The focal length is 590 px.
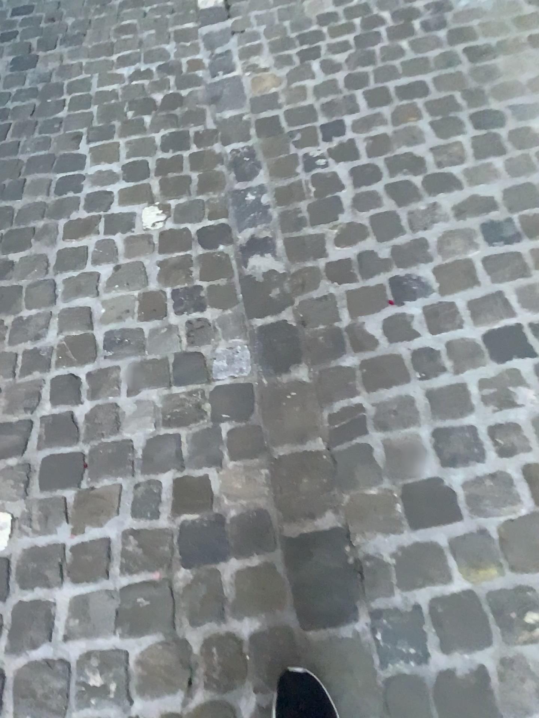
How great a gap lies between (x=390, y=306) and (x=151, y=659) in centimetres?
89

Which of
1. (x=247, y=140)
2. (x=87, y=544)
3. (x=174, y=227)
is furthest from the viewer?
(x=247, y=140)

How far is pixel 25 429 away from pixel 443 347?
3.17 ft

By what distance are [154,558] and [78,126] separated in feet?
4.86

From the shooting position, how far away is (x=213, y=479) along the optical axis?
1233 millimetres

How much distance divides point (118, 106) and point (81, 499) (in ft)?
4.54

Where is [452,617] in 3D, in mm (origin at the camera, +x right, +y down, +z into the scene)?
(318, 460, 1020)

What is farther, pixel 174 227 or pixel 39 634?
pixel 174 227

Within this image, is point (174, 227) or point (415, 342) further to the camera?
point (174, 227)

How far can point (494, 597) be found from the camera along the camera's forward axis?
1020 millimetres

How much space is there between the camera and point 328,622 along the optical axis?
106cm

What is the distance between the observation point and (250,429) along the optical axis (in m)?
1.29

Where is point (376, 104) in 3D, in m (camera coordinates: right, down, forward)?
(0.33, -0.75, 1.79)

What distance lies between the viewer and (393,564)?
3.56 ft

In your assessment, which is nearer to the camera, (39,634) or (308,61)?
(39,634)

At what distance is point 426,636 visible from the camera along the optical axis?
101 centimetres

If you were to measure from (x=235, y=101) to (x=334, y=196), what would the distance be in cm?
59

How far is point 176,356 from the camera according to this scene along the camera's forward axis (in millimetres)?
1412

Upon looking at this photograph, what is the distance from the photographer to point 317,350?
1371 millimetres

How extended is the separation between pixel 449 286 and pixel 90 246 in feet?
3.18

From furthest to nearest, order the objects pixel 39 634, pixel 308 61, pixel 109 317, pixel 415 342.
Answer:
pixel 308 61 > pixel 109 317 > pixel 415 342 > pixel 39 634

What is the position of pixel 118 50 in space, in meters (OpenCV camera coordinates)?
(-0.56, -1.13, 2.20)

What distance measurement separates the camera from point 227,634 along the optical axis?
3.49 ft
